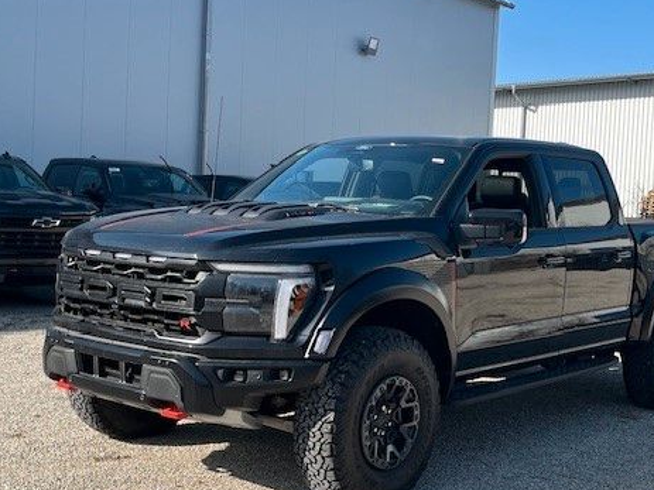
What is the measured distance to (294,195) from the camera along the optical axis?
6.03 meters

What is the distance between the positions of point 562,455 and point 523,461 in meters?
0.33

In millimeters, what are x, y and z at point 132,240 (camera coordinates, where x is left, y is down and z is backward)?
(965, -20, -4888)

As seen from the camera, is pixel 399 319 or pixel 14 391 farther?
pixel 14 391

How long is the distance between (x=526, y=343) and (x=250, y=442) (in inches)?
70.2

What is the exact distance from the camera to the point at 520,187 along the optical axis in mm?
6205

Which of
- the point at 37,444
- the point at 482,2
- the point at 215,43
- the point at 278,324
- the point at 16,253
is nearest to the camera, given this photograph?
the point at 278,324

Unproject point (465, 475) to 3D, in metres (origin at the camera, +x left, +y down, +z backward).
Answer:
(-0.78, 1.30, -5.44)

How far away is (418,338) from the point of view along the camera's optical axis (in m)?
5.30

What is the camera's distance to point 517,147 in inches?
244

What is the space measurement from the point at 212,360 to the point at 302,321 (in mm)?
451

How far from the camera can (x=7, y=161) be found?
12380 mm

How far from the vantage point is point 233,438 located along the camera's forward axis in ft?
19.6

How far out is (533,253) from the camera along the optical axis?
5.91 metres

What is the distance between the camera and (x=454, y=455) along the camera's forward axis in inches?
230

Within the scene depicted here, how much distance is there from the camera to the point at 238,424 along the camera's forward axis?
4.60 meters

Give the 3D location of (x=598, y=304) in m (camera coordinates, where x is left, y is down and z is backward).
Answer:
(-1.86, 0.41, -6.59)

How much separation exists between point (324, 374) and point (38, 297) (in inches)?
363

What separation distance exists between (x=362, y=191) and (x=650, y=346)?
280 centimetres

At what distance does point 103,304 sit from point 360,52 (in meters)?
18.9

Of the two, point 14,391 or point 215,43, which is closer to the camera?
point 14,391

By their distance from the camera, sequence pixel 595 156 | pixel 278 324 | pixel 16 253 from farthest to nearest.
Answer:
pixel 16 253, pixel 595 156, pixel 278 324
